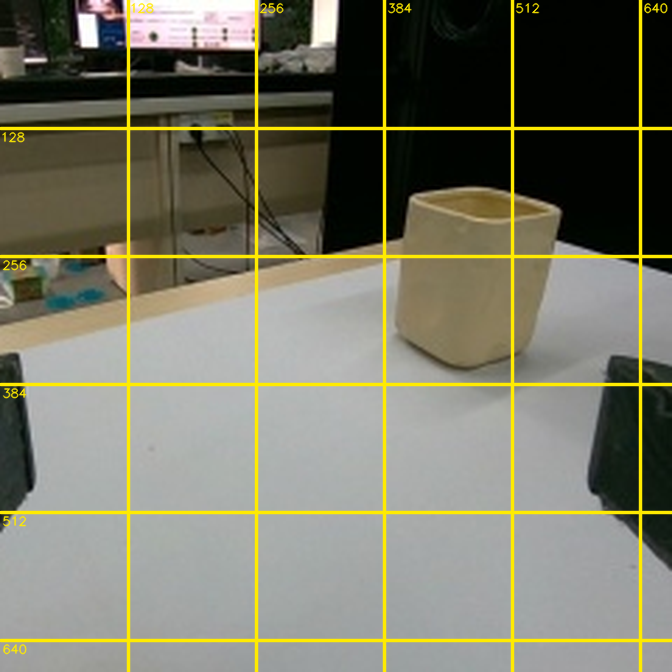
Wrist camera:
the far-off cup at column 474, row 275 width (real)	10 cm.
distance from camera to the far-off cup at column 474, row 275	40 cm.
